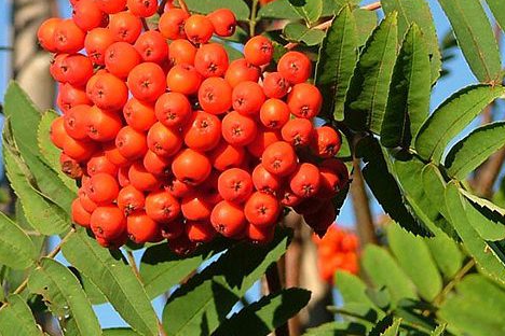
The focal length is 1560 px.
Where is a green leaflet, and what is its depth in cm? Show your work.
Location: (407, 93)
Endpoints: (397, 145), (418, 26)
Size in the image = sqrt((418 - 397)^2 + (145 - 26)^2) = 121 px
Real size: about 3.5 cm
Distance = focal length * real size / size in the image = 1560 * 3.5 / 121 = 45.1 cm
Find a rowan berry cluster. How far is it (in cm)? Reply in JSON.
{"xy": [182, 117], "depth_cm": 44.1}
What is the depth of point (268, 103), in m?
0.44
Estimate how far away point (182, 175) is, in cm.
44.5
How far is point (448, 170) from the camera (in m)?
0.45
